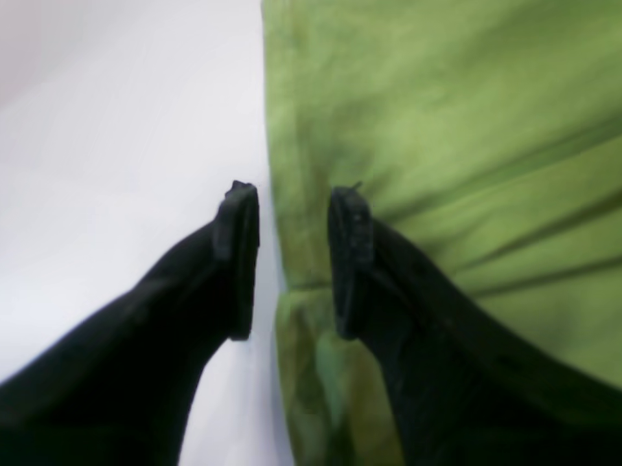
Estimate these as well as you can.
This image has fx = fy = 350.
Question: Which is closest to the camera between the t-shirt near [491, 130] and point [34, 170]? Use a full sentence.
Answer: Checking the t-shirt near [491, 130] against point [34, 170], the one with less depth is the t-shirt near [491, 130].

Question: Which of point [229, 165] and point [476, 70] is the camera farther from? Use a full sentence.
Answer: Between point [229, 165] and point [476, 70], the more distant from the lens is point [229, 165].

Question: Which one's further back, point [337, 158] or point [194, 198]? Use a full sentence.
Answer: Measured from the camera, the farther of point [337, 158] and point [194, 198] is point [194, 198].

Question: Point [569, 19] is how far from the camera? Roughly is fine. Use a full sentence.
Answer: The camera sees point [569, 19] at a depth of 16 cm.

